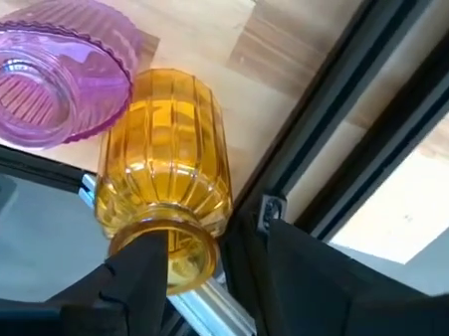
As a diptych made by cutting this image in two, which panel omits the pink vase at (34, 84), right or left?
right
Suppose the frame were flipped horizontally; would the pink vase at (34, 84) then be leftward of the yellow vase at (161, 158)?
no
